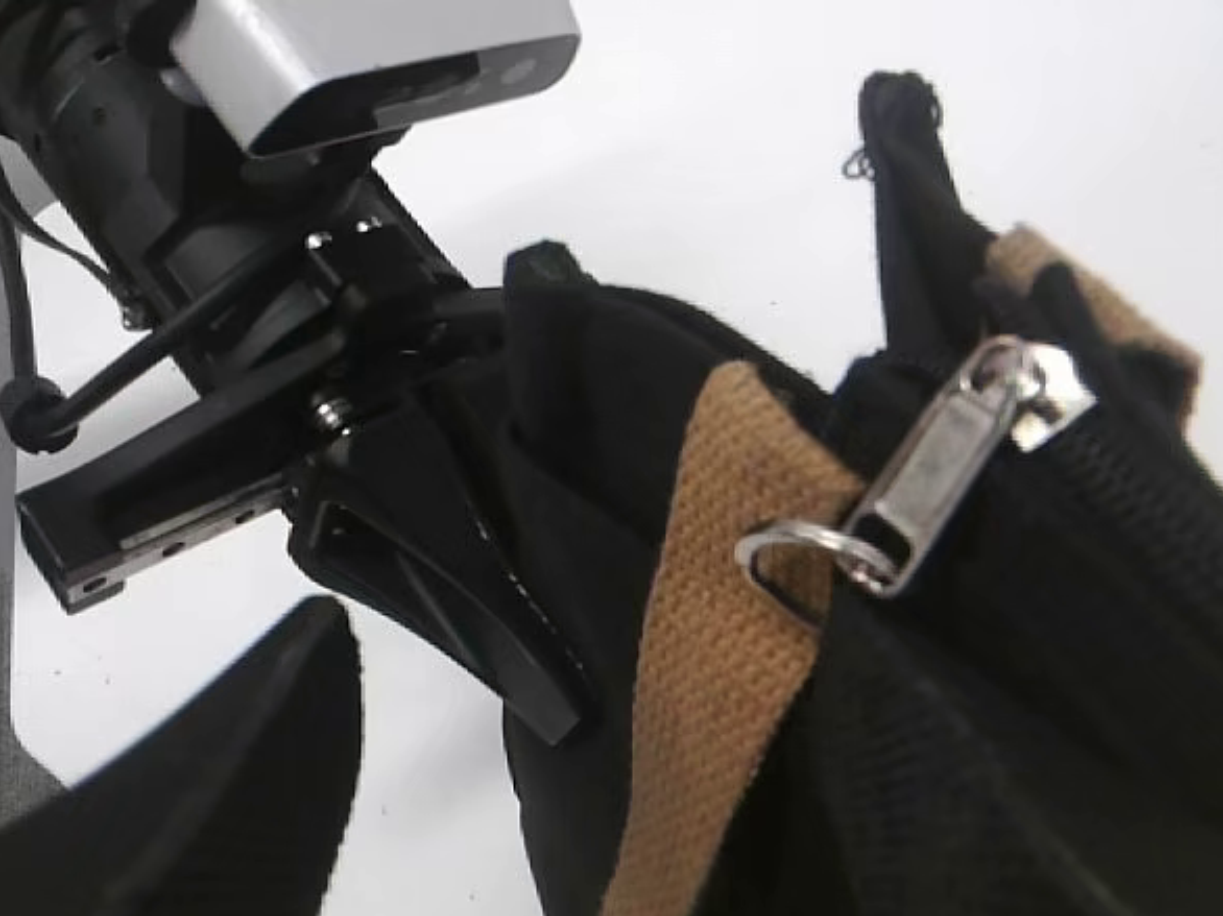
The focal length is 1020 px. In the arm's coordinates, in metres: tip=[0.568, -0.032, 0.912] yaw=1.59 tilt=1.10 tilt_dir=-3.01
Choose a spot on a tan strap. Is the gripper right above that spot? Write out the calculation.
Tan strap: pixel (716, 624)
Spot straight below the gripper: (665, 828)
Error right in the image ≈ 0.013 m
Error up in the image ≈ 0.020 m
Image right, in the arm's axes = (cos(yaw), sin(yaw)) = (cos(1.59), sin(1.59)) = (-0.019, 1.000)
Image up, in the arm's axes = (-sin(yaw), cos(yaw)) = (-1.000, -0.019)
Move = error right × image right + error up × image up = 0.013 × (-0.019, 1.000) + 0.020 × (-1.000, -0.019) = (-0.020, 0.013) m
Target = tip + move = (0.568, -0.032) + (-0.020, 0.013) = (0.548, -0.019) m
Distance to move = √((-0.020)² + 0.013²) = 0.024 m
Lined up (within 0.02 m)? 0.024 ≥ 0.02, so no
